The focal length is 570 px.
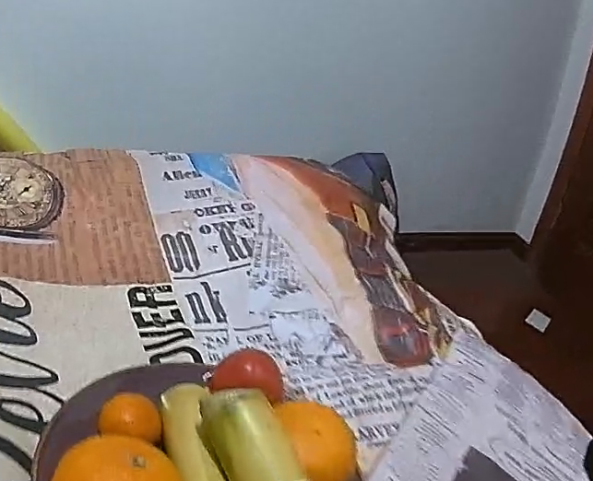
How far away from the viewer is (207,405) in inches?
10.82

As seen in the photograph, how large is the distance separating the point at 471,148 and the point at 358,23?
69.3 cm

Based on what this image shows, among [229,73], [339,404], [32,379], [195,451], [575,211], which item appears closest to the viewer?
[195,451]

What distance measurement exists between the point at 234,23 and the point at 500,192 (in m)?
1.298

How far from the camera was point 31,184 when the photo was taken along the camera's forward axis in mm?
549

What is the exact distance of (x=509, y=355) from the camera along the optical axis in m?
1.651

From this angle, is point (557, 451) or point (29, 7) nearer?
point (557, 451)

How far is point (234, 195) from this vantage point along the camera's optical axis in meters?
0.617

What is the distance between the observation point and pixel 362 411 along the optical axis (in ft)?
1.291

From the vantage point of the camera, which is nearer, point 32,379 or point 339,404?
point 32,379

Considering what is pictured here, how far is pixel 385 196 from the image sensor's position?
1.553m

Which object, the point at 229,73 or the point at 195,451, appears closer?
the point at 195,451

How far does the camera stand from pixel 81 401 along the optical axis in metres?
0.308

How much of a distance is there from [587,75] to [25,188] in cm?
207.4

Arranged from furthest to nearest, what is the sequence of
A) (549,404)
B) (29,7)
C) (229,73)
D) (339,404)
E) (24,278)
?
(229,73)
(29,7)
(549,404)
(24,278)
(339,404)

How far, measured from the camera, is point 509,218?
2296 mm

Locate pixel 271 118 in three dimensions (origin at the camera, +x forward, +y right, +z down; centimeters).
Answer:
(153.4, -5.8, -33.4)

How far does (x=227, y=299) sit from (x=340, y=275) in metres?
0.109

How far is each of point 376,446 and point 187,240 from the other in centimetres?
28.2

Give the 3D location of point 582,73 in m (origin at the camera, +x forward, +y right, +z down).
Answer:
(1.945, 1.130, -0.684)

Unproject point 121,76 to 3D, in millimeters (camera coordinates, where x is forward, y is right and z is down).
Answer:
(1275, -394, -403)

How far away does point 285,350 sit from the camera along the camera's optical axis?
1.500 ft

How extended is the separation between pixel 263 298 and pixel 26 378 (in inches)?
8.78
